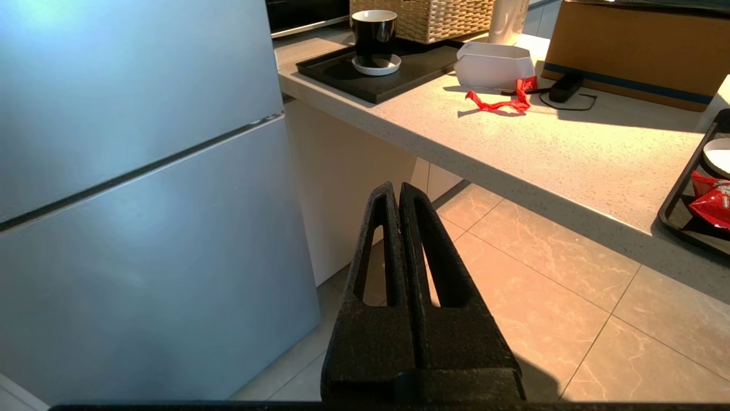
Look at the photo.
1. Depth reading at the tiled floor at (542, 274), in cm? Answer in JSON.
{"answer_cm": 132.8}
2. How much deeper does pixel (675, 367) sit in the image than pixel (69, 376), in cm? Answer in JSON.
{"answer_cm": 41.4}
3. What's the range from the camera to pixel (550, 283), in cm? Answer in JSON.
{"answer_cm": 129.9}
